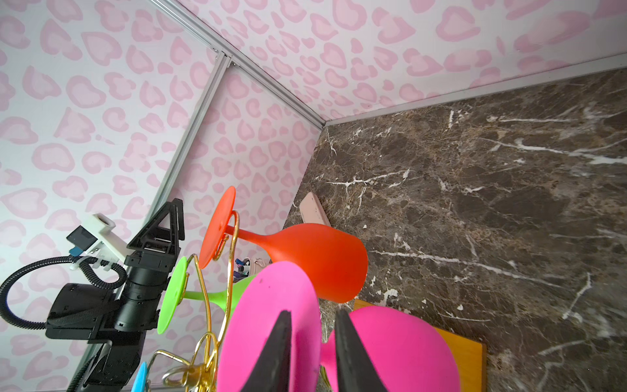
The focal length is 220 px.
Please report the distance between the lens and pixel (514, 194). Answer in centimeters. Leave out the unit. 31.8
At what distance from the camera does pixel (372, 115) appear? Answer in centimeters. Leave out the unit. 64.0
From this vantage point, how far off is pixel (395, 67)? Answer in centimeters. Leave out the unit. 48.6
Is it pixel (59, 286) or pixel (513, 369) that's closer to the camera? pixel (513, 369)
Is pixel (344, 157) at less than 200 cm from the camera? Write 1 for yes and 0 for no. 1
